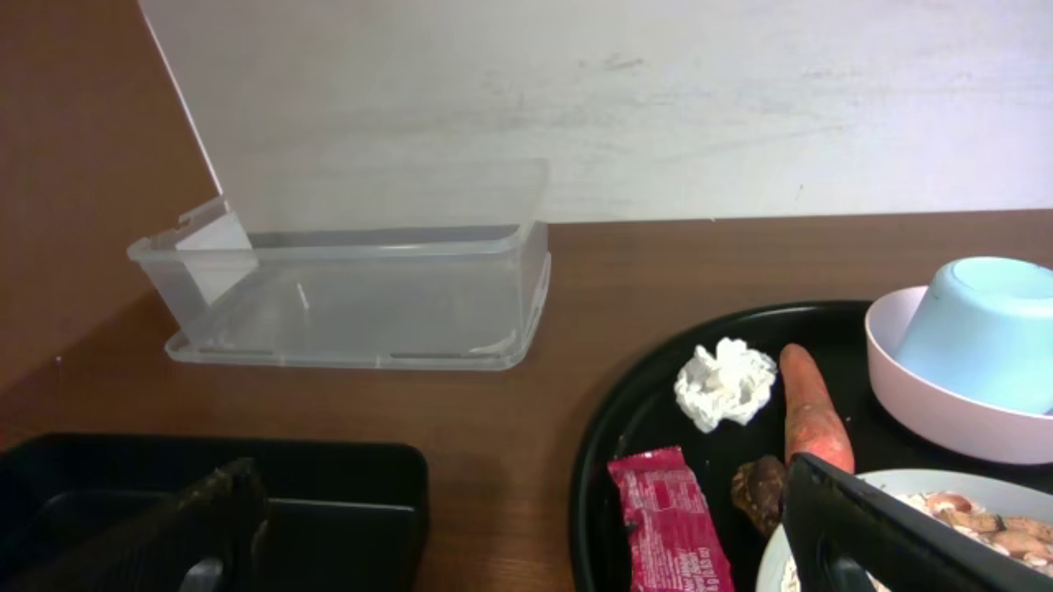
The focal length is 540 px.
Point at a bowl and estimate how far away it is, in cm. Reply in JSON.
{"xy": [989, 433], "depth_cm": 26.7}
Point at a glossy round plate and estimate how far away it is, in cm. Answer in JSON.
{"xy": [642, 425], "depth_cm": 32.7}
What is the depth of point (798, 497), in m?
0.090
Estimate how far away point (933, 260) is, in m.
0.467
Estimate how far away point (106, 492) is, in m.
0.331
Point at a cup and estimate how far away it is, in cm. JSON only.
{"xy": [978, 337], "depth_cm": 26.9}
